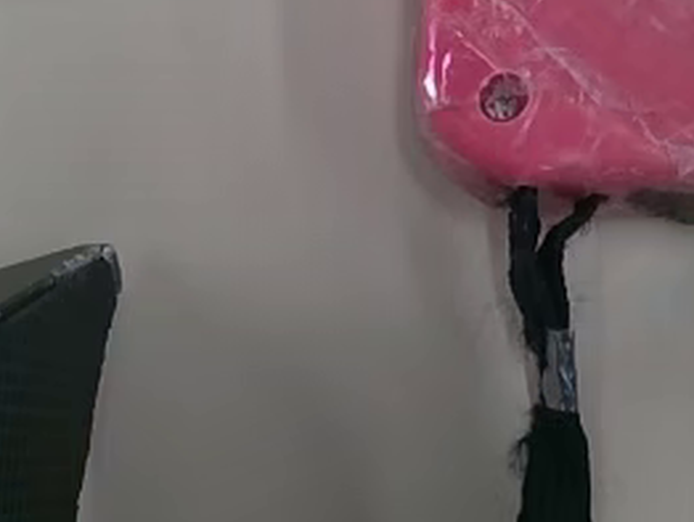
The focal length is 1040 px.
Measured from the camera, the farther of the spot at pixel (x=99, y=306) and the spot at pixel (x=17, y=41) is the spot at pixel (x=17, y=41).
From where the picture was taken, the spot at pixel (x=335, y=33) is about 12.0 centimeters away.
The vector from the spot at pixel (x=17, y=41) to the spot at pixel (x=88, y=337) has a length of 4.5 centimeters.
